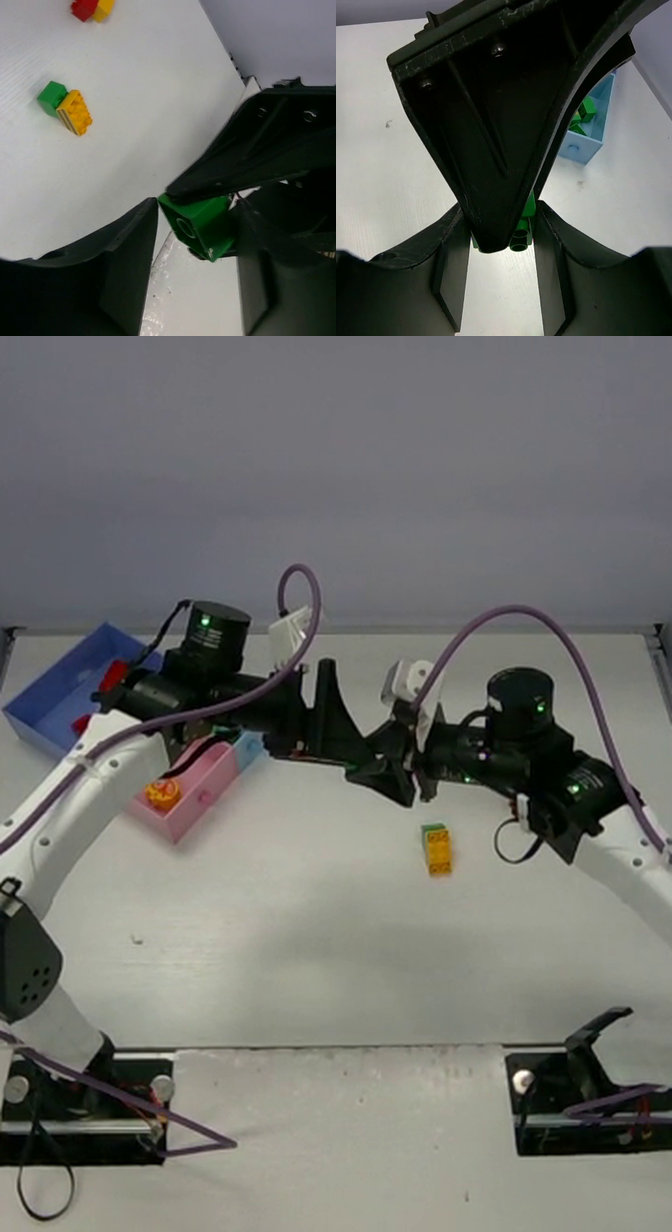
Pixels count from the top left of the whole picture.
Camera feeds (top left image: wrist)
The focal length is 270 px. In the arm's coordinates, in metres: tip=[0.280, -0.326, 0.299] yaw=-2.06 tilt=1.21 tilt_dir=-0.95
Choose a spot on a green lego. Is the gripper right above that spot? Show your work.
Green lego: at (205, 224)
Going straight down, the gripper lands at: (193, 203)
Error right in the image ≈ -0.012 m (as if seen from straight overhead; perspective puts the point's pixel right of the landing spot)
Error up in the image ≈ -0.010 m
Image right, in the arm's axes = (cos(yaw), sin(yaw)) = (cos(-2.06), sin(-2.06)) = (-0.470, -0.883)
Image up, in the arm's axes = (-sin(yaw), cos(yaw)) = (0.883, -0.470)
Move = error right × image right + error up × image up = -0.012 × (-0.470, -0.883) + (-0.010) × (0.883, -0.470) = (-0.003, 0.015) m
Goal = tip + move = (0.280, -0.326) + (-0.003, 0.015) = (0.277, -0.311) m
Distance to move = √((-0.003)² + 0.015²) = 0.015 m
Lined up (within 0.02 m)? 0.015 < 0.02, so yes
